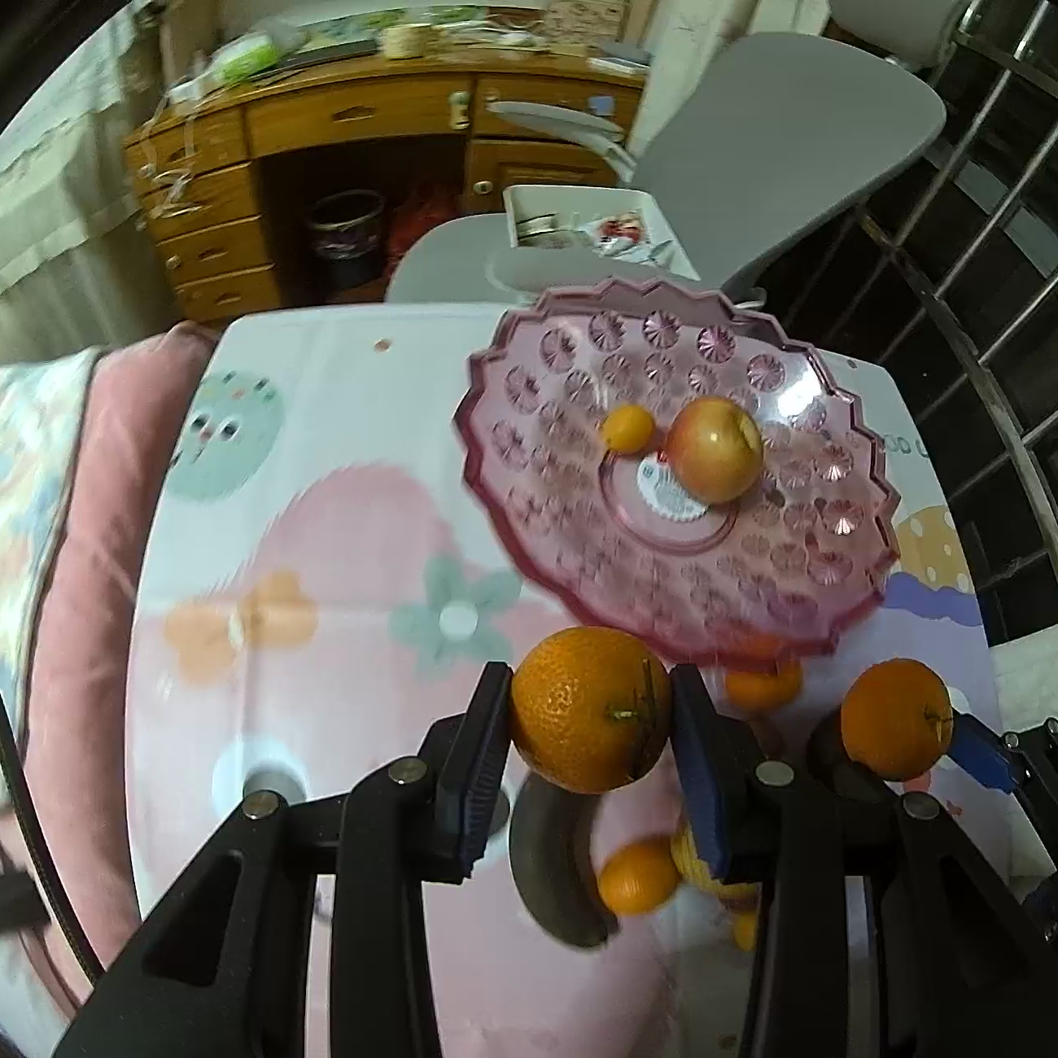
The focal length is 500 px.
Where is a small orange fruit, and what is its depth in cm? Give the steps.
Position in the image: (627, 428)
Edge pixels: (600, 430), (656, 430)
Span in pixels = 656 - 600 = 56 px
True span ≈ 3.6 cm
Depth = focal length * true span / span in pixels = 500 * 3.6 / 56 = 32.1 cm
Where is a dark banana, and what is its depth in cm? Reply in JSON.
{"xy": [546, 855], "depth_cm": 20.6}
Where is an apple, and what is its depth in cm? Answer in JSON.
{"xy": [713, 448], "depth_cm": 28.4}
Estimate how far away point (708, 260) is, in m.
0.528
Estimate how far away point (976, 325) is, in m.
0.421
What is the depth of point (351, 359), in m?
0.329
